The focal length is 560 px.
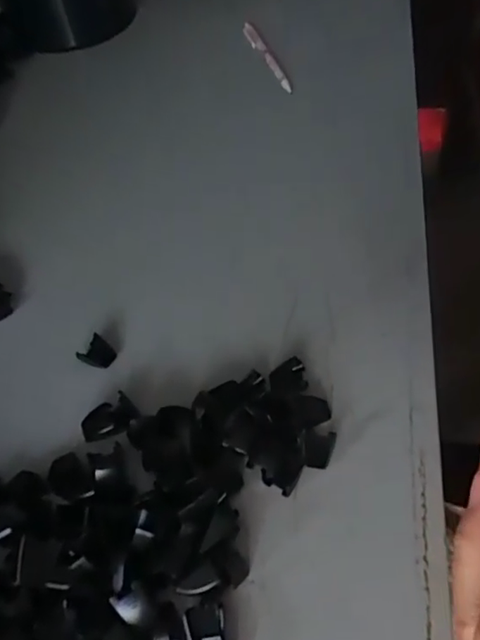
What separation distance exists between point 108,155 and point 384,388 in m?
0.544

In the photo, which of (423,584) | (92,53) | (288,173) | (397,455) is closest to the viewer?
(423,584)

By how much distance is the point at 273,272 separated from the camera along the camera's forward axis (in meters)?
0.889

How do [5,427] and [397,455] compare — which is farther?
[5,427]

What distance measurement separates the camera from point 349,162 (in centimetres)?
88.2

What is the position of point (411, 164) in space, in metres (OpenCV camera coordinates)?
(0.280, -0.253, 0.894)

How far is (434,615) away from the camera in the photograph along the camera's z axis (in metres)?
0.260

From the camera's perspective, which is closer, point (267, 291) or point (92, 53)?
point (92, 53)

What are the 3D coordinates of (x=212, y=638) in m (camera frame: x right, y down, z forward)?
(-0.012, 0.148, 0.256)

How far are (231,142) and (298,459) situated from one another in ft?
1.999

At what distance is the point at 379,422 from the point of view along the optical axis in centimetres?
32.5

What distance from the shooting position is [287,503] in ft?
0.987

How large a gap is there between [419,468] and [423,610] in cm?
7.3

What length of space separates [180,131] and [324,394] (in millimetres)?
563

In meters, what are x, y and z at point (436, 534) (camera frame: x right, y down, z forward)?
(0.103, 0.113, 0.283)

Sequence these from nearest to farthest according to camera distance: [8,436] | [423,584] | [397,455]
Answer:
[423,584]
[397,455]
[8,436]

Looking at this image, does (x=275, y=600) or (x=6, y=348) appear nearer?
(x=275, y=600)

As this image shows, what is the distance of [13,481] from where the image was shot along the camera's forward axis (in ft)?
1.085

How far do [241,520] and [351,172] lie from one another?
713 mm

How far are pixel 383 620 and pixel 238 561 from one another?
0.252 ft

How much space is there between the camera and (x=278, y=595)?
0.271 m

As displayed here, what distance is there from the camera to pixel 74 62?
68.2 centimetres

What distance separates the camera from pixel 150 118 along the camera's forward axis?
30.11 inches
